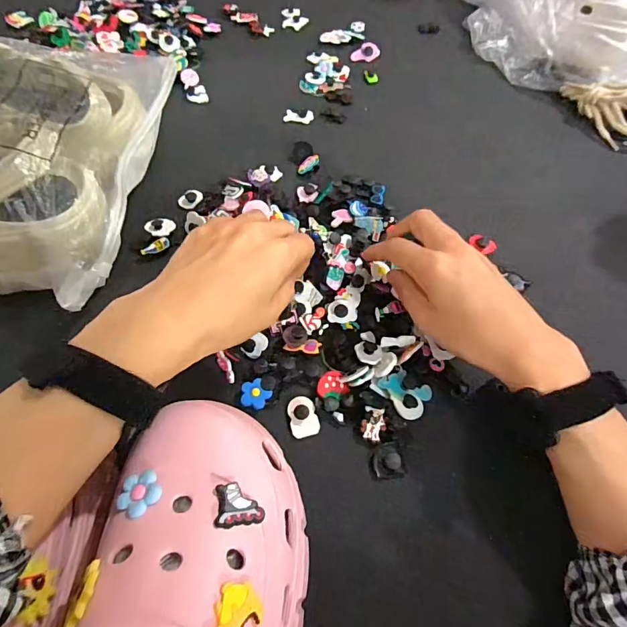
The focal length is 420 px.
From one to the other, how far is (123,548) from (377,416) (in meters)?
0.185

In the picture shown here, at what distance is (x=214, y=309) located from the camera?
9.36 inches

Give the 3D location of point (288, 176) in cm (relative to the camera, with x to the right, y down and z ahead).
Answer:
(-2.7, -14.8, 45.2)

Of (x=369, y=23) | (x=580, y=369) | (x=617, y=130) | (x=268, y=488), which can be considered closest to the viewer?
(x=268, y=488)

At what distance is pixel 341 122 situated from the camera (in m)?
0.501

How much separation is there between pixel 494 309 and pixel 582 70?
440 millimetres

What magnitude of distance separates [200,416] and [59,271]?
0.599ft

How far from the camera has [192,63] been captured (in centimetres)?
54.4

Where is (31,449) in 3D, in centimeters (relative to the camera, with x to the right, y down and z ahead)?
(-12.4, 6.0, 18.4)

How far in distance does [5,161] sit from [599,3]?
2.064 feet

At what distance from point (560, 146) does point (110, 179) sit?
48.5 cm

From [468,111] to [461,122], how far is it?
0.024 metres

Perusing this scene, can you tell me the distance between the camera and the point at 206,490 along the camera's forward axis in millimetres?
226

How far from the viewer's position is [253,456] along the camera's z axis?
0.804 ft

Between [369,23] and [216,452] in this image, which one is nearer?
[216,452]

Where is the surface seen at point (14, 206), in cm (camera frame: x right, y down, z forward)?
(-22.1, -7.9, 31.0)

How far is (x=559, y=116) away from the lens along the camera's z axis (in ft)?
1.665

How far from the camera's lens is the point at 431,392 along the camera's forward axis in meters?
0.336

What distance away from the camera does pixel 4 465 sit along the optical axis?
0.582ft

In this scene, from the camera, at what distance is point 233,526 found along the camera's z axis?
8.51 inches

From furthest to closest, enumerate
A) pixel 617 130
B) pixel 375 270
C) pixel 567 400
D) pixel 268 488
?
1. pixel 617 130
2. pixel 375 270
3. pixel 567 400
4. pixel 268 488

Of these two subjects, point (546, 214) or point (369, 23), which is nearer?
point (546, 214)

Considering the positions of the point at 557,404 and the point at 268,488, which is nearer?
the point at 268,488
